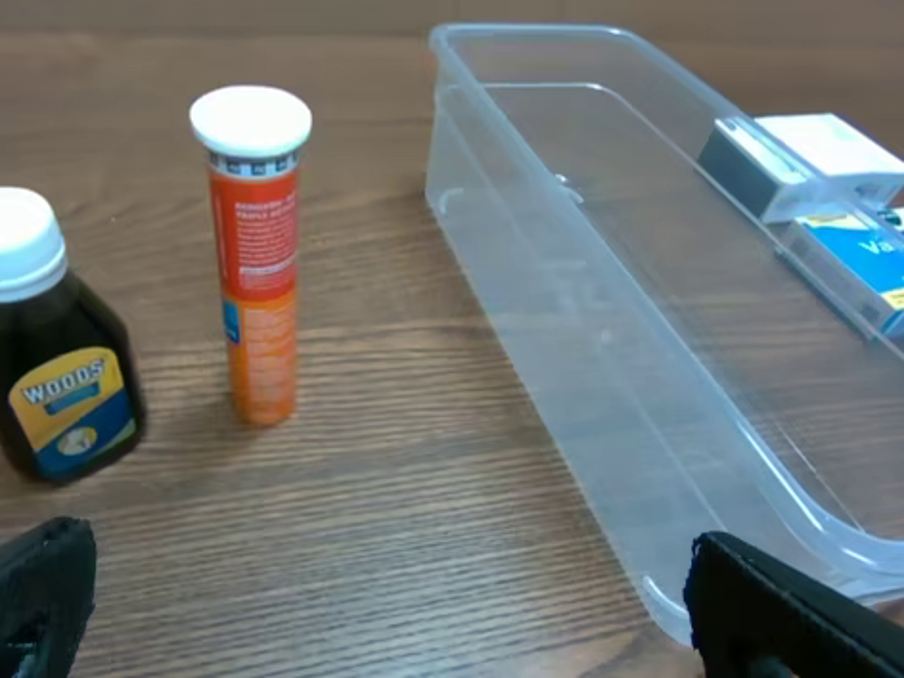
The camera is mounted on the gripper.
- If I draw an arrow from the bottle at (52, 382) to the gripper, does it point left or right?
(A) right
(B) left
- A
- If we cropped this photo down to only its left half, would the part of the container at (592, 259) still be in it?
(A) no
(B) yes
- A
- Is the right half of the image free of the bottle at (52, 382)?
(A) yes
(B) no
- A
